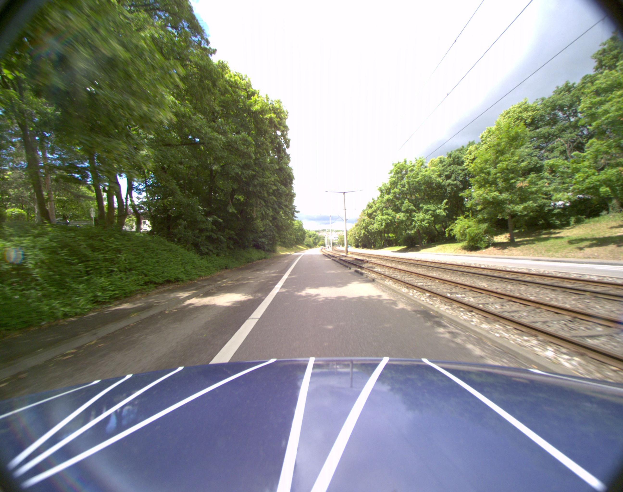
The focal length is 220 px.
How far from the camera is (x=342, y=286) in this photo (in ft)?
28.6

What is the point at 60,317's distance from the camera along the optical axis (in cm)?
490

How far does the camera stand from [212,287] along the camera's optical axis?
922 cm

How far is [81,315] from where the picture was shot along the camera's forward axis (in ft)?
17.6

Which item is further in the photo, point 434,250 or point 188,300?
point 434,250

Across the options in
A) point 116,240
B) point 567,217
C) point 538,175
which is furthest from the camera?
point 567,217

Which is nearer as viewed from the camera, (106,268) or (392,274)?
(106,268)

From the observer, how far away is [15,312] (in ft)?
15.3

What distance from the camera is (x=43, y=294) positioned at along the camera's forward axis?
5.26m

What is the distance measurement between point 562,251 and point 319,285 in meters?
18.1

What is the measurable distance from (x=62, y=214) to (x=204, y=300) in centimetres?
4808

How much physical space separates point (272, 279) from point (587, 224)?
104 feet

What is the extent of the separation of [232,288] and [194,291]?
57.5 inches

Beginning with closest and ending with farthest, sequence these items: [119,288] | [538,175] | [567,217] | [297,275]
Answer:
[119,288]
[297,275]
[538,175]
[567,217]

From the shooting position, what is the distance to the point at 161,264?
904cm

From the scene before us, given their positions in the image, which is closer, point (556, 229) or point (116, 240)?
point (116, 240)

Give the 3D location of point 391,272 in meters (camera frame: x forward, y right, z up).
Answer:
(12.66, 4.57, -1.36)

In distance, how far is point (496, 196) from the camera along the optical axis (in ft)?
59.1

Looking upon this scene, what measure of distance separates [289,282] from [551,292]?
9107 millimetres

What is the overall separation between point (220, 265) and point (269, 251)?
2170 cm

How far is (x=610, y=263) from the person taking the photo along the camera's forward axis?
1150cm

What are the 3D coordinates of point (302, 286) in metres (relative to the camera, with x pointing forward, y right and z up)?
(9.05, -0.41, -1.58)

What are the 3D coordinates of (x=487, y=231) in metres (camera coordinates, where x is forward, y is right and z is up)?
(21.67, 17.34, 1.63)
